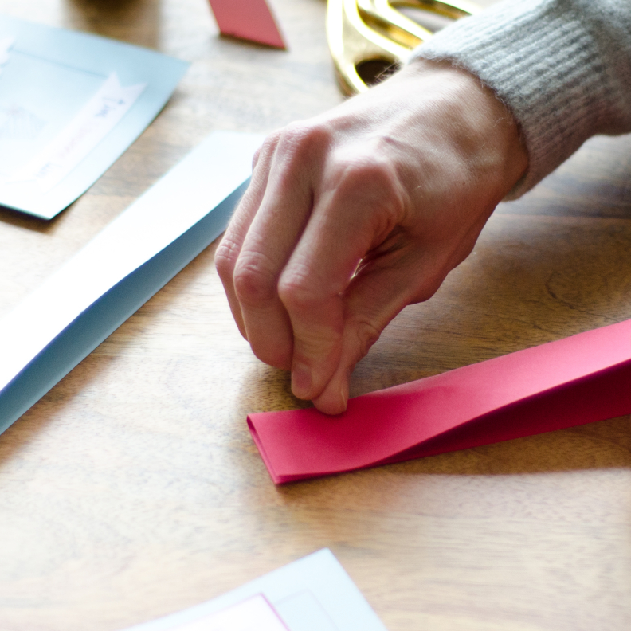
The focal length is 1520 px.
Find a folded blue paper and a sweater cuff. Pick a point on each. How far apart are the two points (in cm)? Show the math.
Folded blue paper: pixel (68, 315), depth: about 52.5 cm
Sweater cuff: pixel (530, 78), depth: about 55.5 cm
Gap across the image: about 18.6 cm
Depth gap = 55.5 - 52.5 = 3.0 cm
Distance = sqrt(gap across the image^2 + depth gap^2) = sqrt(18.6^2 + 3.0^2) = 18.8 cm
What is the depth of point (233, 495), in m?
0.487
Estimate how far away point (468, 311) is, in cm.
54.3
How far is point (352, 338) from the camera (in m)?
0.512
